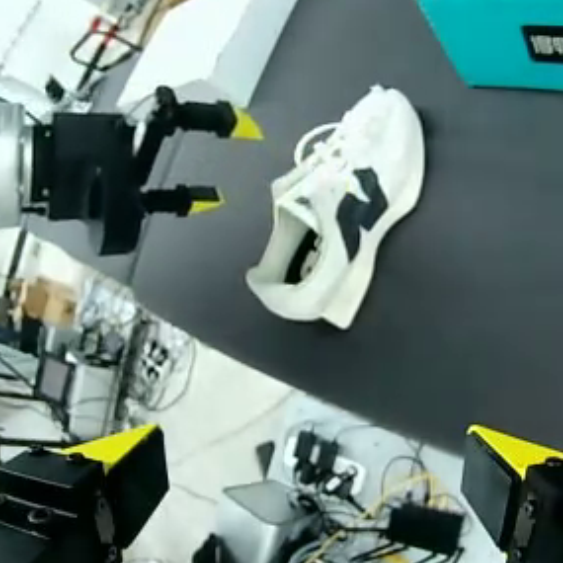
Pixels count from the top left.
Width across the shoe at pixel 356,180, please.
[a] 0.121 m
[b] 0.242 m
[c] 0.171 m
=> a
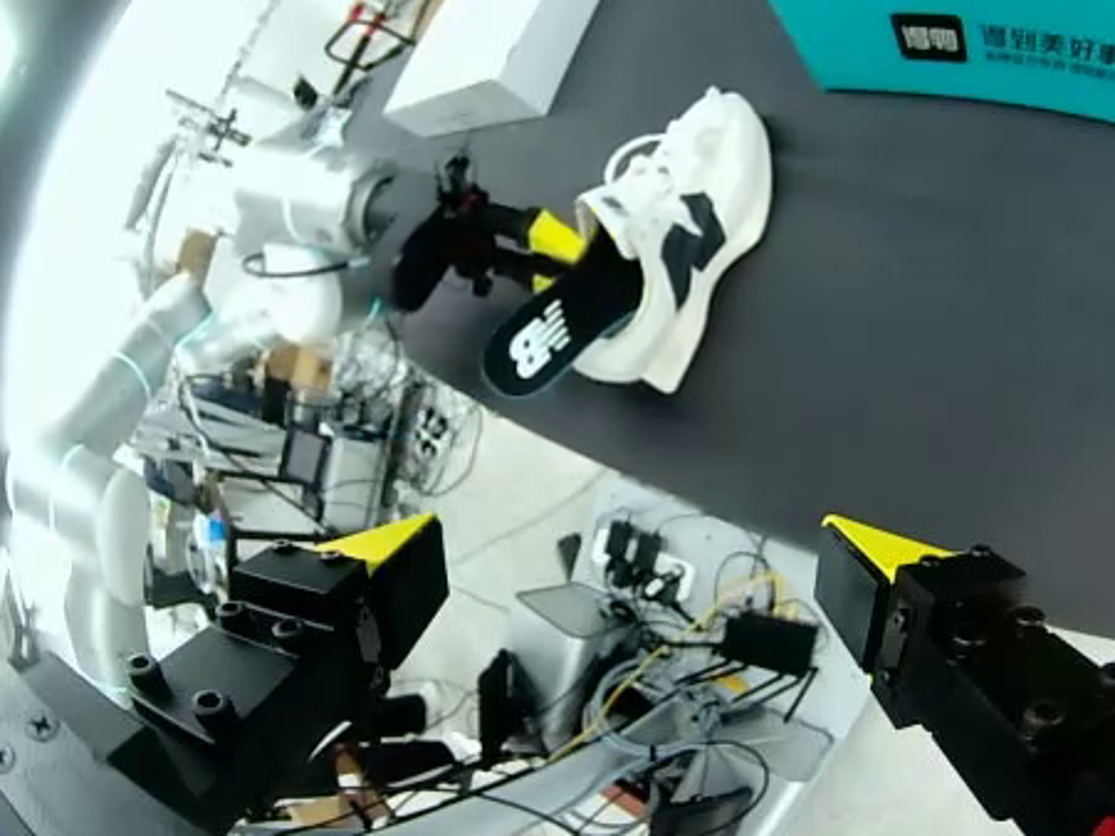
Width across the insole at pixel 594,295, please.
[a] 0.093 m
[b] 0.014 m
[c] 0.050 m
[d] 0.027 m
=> c
